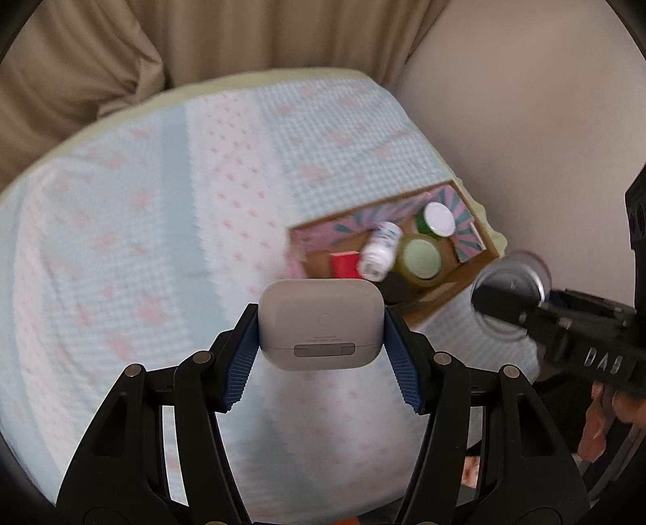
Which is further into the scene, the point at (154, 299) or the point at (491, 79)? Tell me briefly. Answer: The point at (491, 79), I'd say.
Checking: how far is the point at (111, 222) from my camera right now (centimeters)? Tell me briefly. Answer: Approximately 34.6 centimetres.
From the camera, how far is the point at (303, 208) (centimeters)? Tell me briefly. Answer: Roughly 43.1 centimetres.
